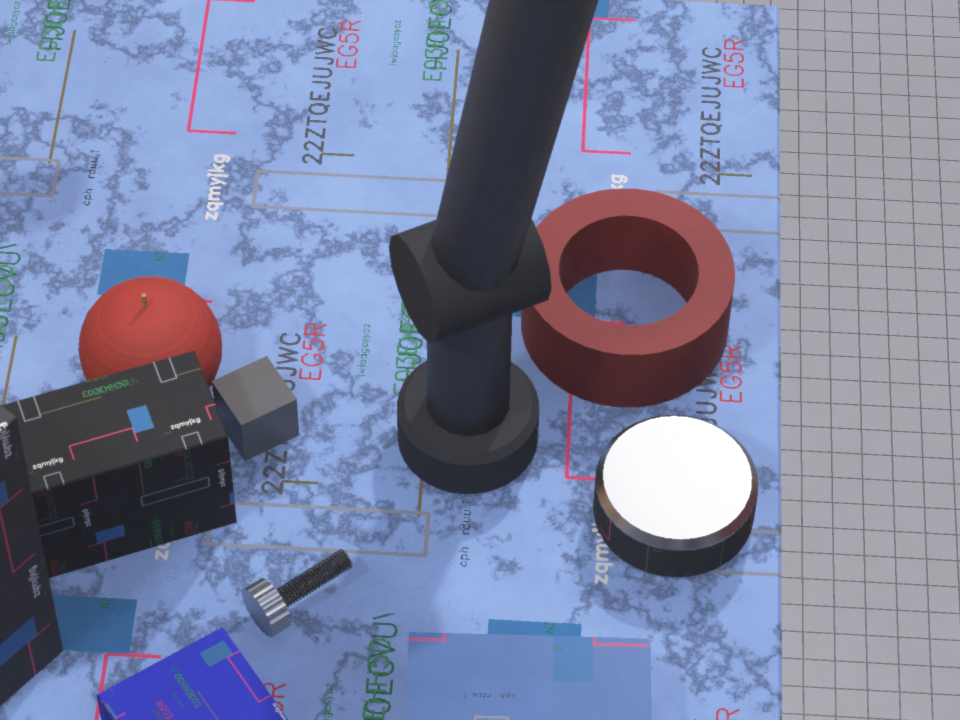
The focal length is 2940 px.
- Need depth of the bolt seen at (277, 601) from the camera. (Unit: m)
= 1.49
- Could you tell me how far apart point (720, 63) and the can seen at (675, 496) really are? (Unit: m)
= 0.34
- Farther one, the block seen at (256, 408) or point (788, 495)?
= point (788, 495)
